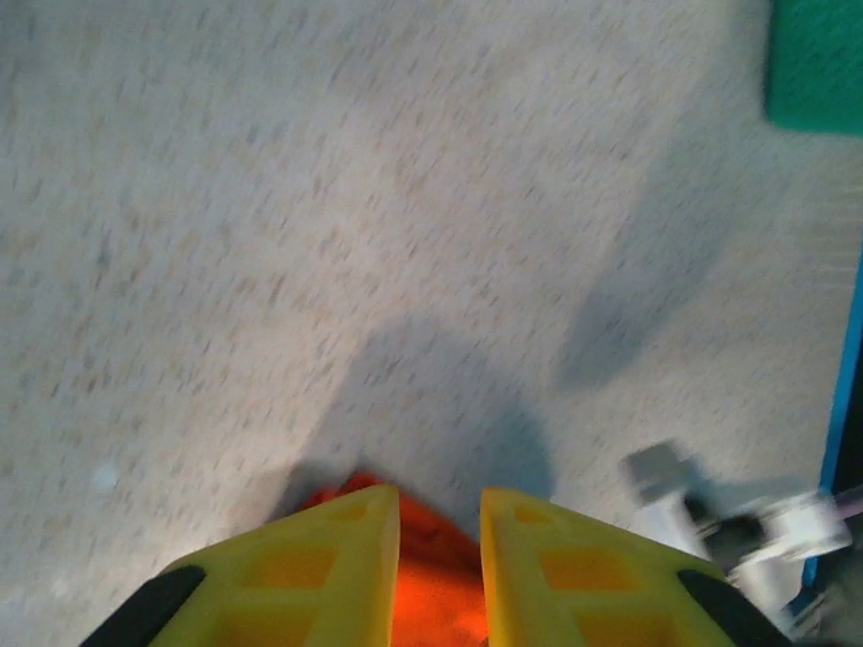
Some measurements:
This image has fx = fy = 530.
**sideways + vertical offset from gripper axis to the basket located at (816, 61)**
right: 0.241 m; up: 0.071 m

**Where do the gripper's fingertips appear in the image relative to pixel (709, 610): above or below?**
above

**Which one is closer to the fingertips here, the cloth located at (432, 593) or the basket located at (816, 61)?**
the cloth

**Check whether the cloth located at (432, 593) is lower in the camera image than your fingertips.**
yes

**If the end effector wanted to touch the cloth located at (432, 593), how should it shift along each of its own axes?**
left: 0.002 m; down: 0.134 m; forward: 0.080 m

